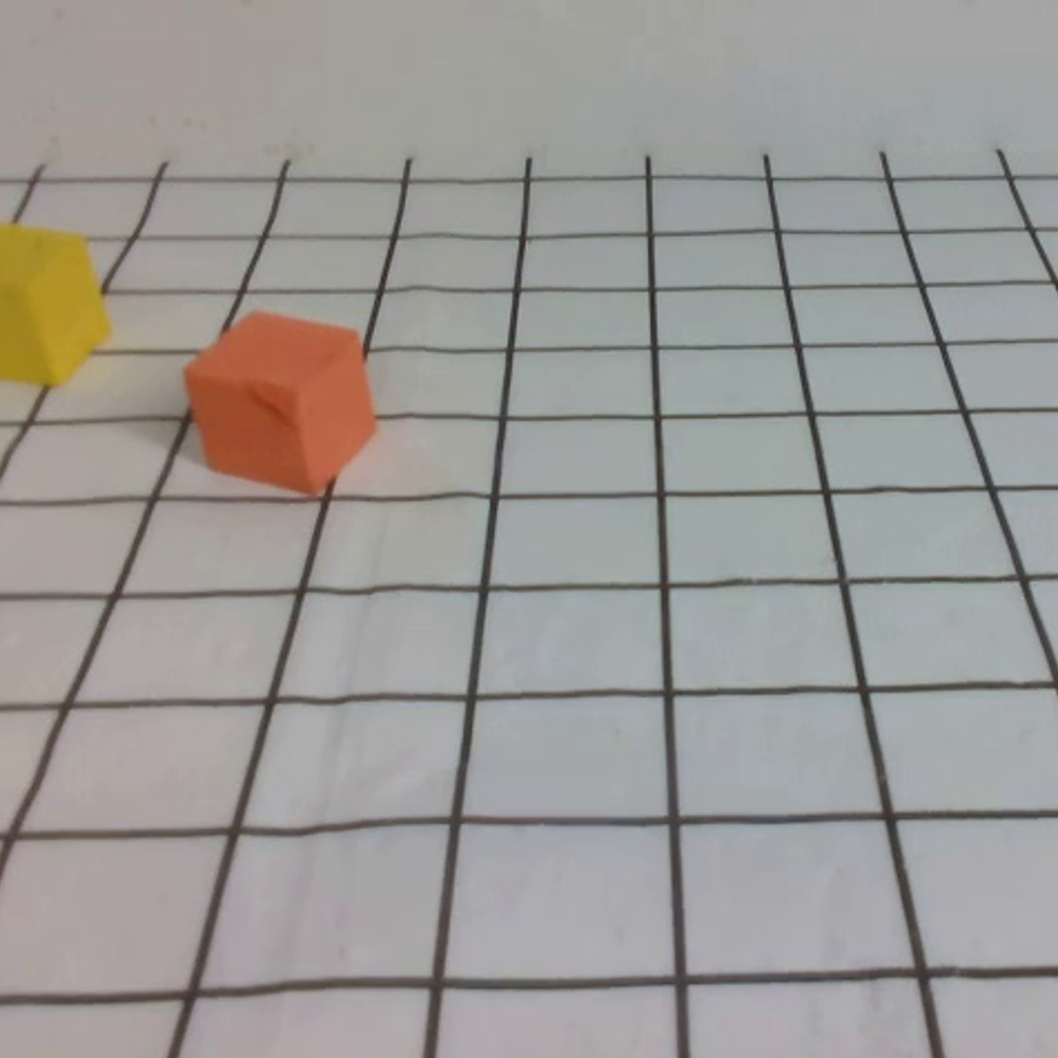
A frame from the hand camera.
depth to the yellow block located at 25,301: 0.347 metres
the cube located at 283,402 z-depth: 0.317 metres
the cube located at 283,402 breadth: 0.046 metres
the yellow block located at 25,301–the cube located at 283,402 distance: 0.085 metres
